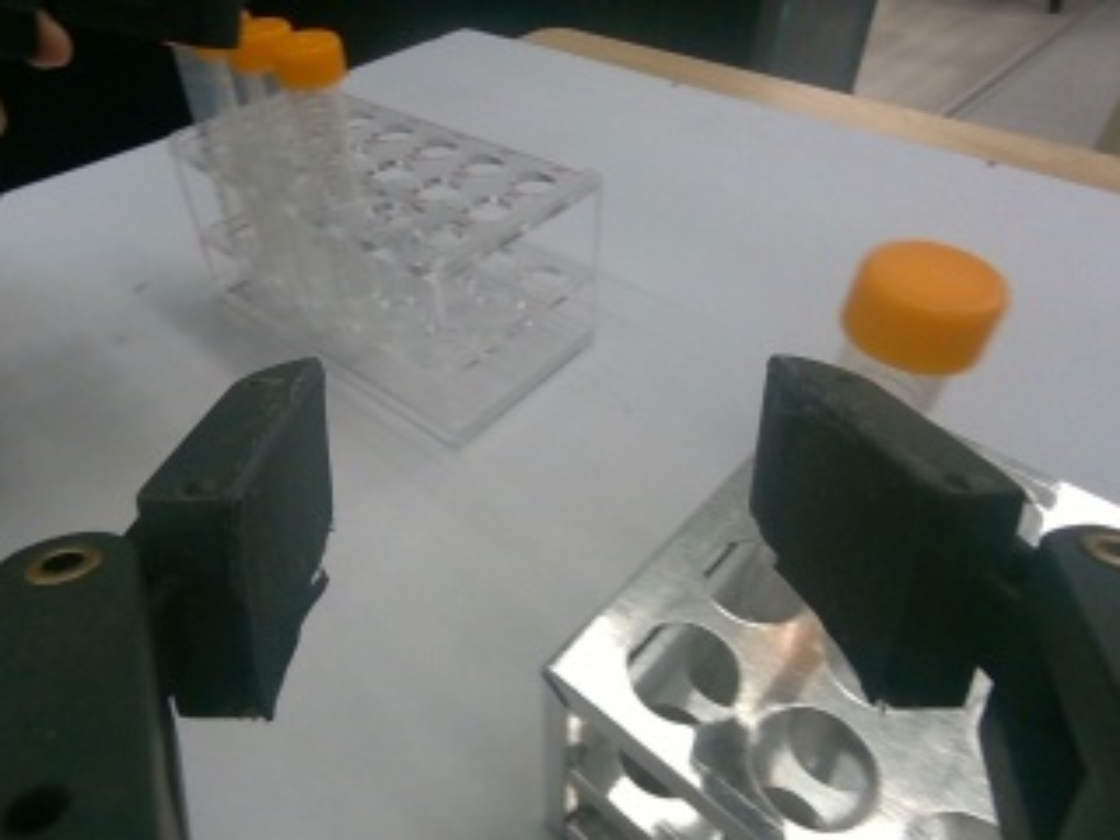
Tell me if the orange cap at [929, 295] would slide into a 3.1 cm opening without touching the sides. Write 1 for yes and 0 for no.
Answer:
1
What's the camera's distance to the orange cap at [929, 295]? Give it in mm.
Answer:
108 mm
